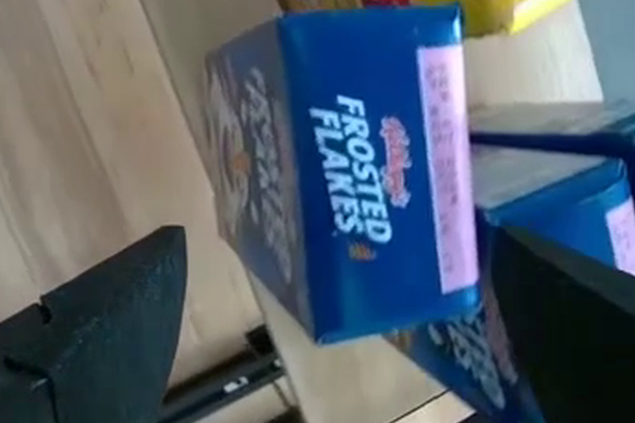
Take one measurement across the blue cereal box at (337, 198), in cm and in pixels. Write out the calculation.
Physical size ~ 7.2 cm
Opposite edges: (323, 11), (348, 339)
Size in pixels = sqrt((348 - 323)**2 + (339 - 11)**2) = 329 px
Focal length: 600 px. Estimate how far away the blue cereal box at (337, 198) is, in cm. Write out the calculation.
Depth = focal length * physical size / size in pixels = 600 * 7.2 / 329 = 13.1 cm
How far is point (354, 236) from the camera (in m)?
0.129
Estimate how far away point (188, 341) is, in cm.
39.2
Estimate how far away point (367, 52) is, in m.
0.127
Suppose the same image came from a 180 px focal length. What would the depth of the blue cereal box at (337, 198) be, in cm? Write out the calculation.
Depth = focal length * physical size / size in pixels = 180 * 7.2 / 329 = 3.9 cm
